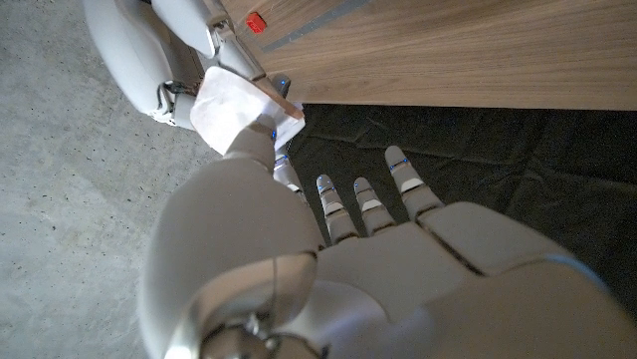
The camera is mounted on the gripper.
The direct distance between the red block at (x=256, y=21) and pixel (x=132, y=200) works out to 66.8 cm.
The camera sees the red block at (x=256, y=21) at a depth of 50.5 cm.
Out of pixel (x=230, y=306) and pixel (x=359, y=33), the one further from the camera is pixel (x=359, y=33).
Measured from the camera, pixel (x=132, y=200) is 75.1 cm away.
The straight-line distance between pixel (x=359, y=33) and pixel (x=230, y=306) is 45.6 cm.
Of pixel (x=112, y=225) and pixel (x=552, y=20), the one in front from the camera's view is pixel (x=552, y=20).
